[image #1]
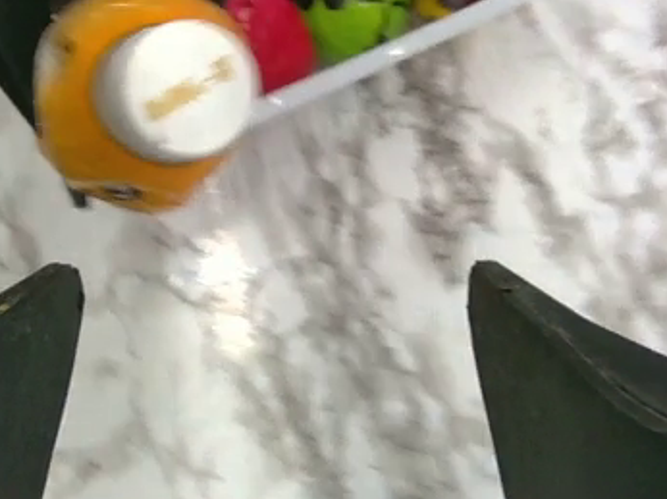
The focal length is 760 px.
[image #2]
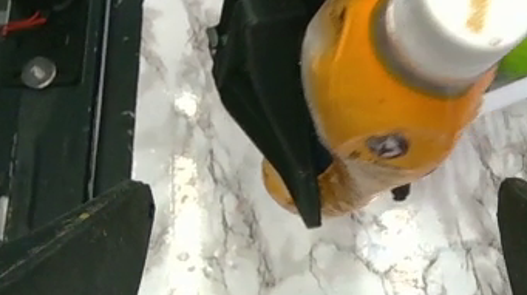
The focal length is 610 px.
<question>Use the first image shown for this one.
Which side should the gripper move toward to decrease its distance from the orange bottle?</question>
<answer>left</answer>
